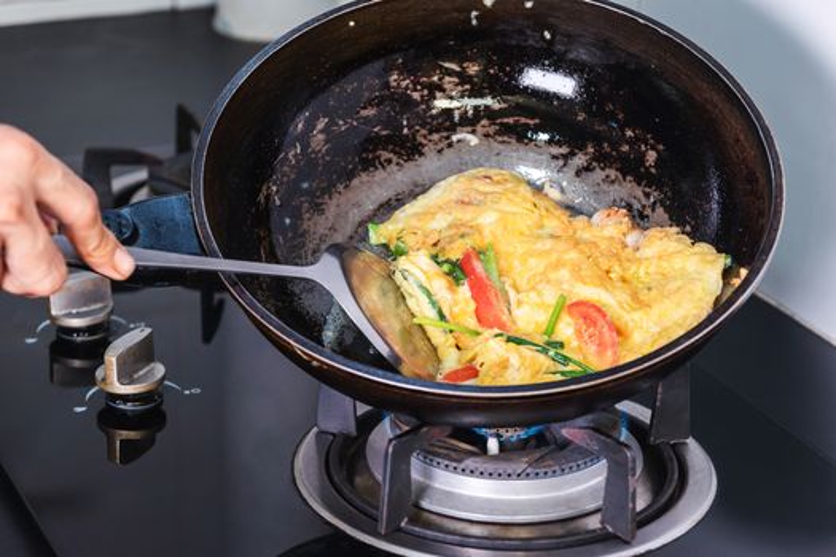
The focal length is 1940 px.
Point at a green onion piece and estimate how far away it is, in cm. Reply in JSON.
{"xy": [546, 352], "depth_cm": 103.6}
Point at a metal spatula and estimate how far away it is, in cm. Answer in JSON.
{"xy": [341, 280], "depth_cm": 101.3}
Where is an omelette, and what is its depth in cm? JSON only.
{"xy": [539, 280], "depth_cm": 107.7}
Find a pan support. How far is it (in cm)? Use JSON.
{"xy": [575, 432], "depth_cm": 100.6}
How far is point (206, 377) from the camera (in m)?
1.139
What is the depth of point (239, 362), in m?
1.157
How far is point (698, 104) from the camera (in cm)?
107.2
